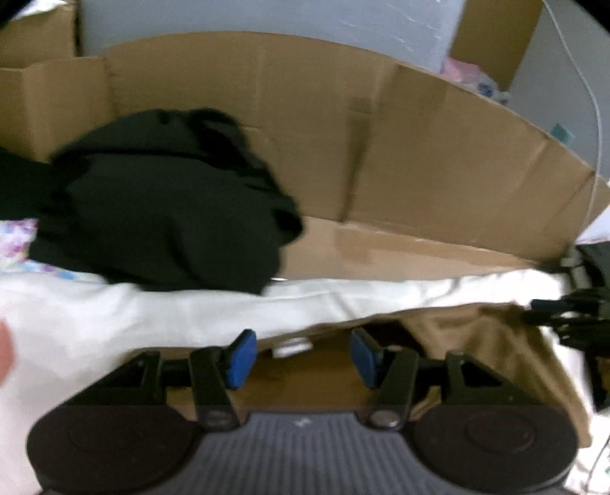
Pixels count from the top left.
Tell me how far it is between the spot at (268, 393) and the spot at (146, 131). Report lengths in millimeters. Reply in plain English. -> A straight line from the spot at (268, 393) to the spot at (146, 131) would be 253 mm long.
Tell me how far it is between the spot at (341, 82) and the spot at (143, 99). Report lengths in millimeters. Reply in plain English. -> A straight line from the spot at (341, 82) to the spot at (143, 99) would be 213 mm long.
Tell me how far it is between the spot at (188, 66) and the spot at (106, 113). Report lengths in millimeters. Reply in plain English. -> A straight line from the spot at (188, 66) to the spot at (106, 113) would be 123 mm long.
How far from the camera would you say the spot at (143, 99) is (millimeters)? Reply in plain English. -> The z-distance from the camera to the spot at (143, 99) is 235 mm.
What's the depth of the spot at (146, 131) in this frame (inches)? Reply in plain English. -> From the lens, the spot at (146, 131) is about 8.1 in away.
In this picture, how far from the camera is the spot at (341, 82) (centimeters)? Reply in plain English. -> The spot at (341, 82) lies at roughly 23.2 cm from the camera.
